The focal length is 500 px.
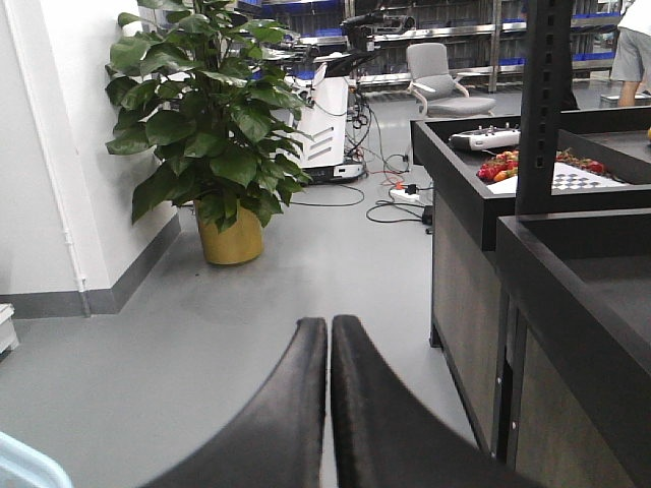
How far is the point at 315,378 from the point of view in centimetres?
8.8

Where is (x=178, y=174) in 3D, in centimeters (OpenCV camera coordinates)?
(-59.0, -21.5, 204.3)

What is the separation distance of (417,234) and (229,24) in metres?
1.378

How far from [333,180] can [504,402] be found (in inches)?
106.95

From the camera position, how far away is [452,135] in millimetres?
1466

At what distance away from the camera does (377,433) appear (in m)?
0.071

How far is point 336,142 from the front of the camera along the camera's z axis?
3.529 metres

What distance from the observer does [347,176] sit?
3.617 metres

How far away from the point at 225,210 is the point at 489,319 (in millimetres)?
1391

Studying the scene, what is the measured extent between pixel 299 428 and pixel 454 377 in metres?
1.549

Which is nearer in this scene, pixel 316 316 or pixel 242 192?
pixel 316 316

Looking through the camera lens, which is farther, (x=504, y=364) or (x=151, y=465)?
(x=151, y=465)

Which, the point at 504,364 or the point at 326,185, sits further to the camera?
the point at 326,185

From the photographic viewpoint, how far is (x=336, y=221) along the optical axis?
294.3cm

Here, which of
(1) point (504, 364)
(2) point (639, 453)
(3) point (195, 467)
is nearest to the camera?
(3) point (195, 467)

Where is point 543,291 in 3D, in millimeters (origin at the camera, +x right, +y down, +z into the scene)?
(279, 82, 643)

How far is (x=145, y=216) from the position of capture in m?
2.432

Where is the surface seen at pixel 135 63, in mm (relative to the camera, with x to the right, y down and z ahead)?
(-727, -634, 1956)

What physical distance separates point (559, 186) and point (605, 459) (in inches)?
21.83

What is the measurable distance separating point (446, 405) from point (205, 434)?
0.685 meters

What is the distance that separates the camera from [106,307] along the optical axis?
208.7 cm

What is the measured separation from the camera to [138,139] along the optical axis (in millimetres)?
2008

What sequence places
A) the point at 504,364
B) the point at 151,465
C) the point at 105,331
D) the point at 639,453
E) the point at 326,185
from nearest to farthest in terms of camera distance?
1. the point at 639,453
2. the point at 504,364
3. the point at 151,465
4. the point at 105,331
5. the point at 326,185
